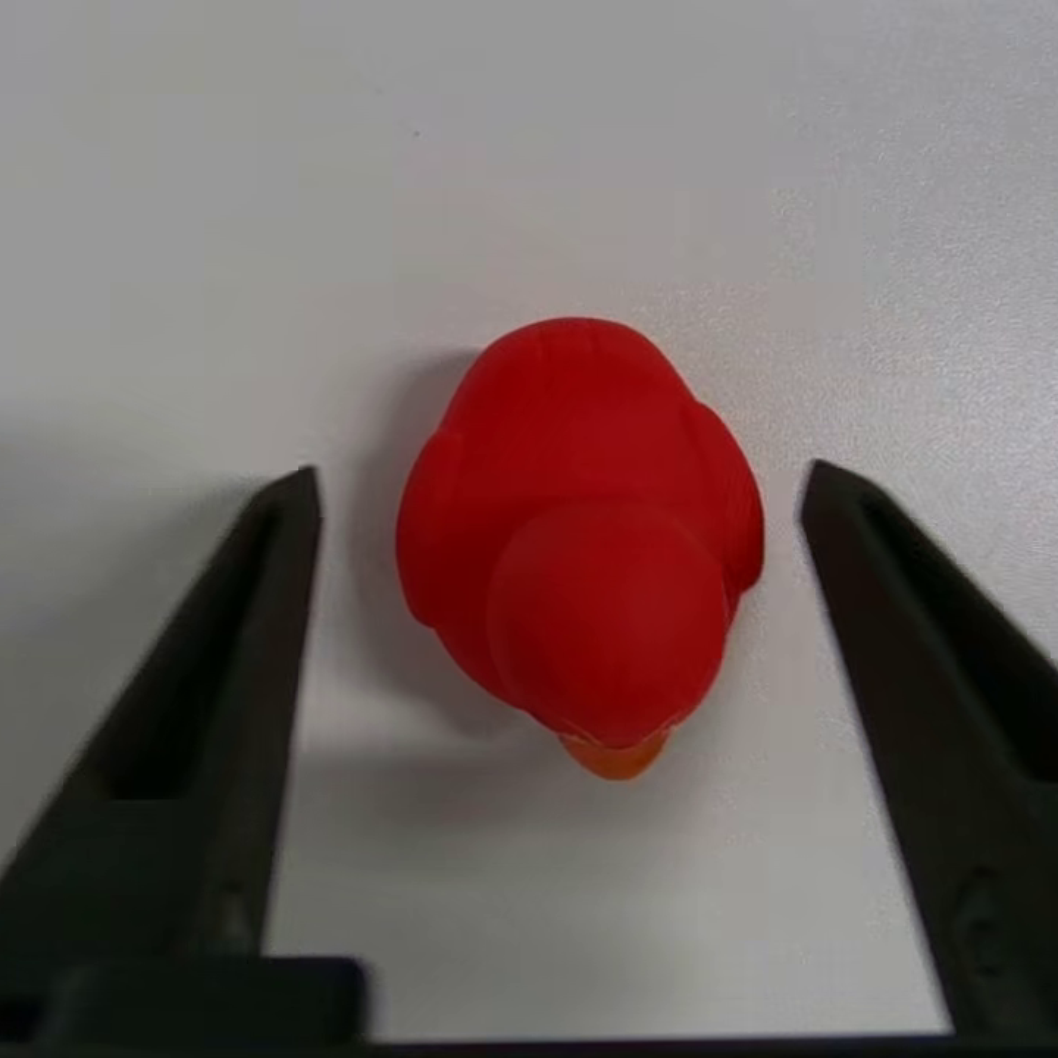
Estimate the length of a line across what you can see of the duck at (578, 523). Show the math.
True span ≈ 4.3 cm
Endpoints: (442, 417), (726, 639)
Span in the image = √((726 - 442)² + (639 - 417)²) = 360 px
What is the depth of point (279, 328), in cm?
13.4
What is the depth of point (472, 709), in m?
0.136
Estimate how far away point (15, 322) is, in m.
0.134
